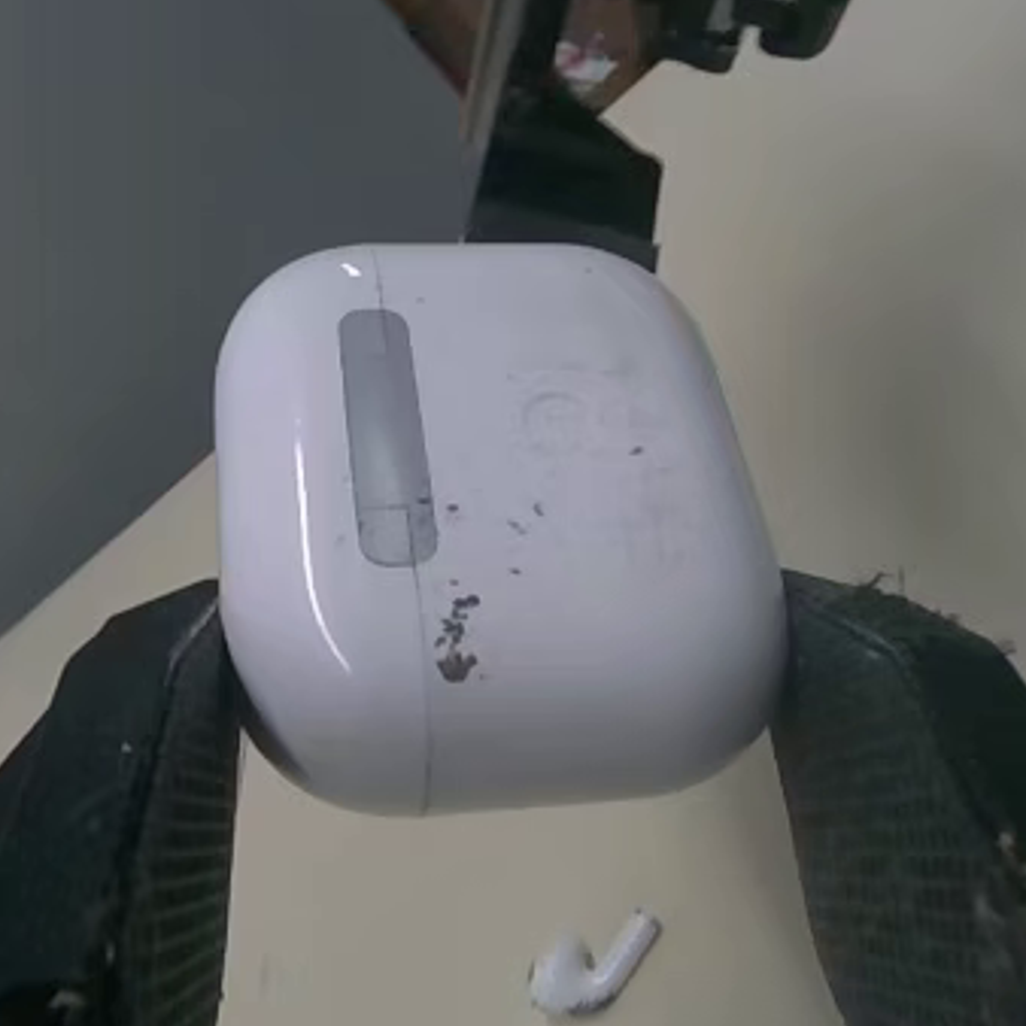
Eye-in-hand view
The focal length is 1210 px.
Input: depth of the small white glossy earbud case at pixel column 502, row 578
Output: Around 85mm
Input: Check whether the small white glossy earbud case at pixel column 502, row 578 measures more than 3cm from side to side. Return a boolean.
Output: True
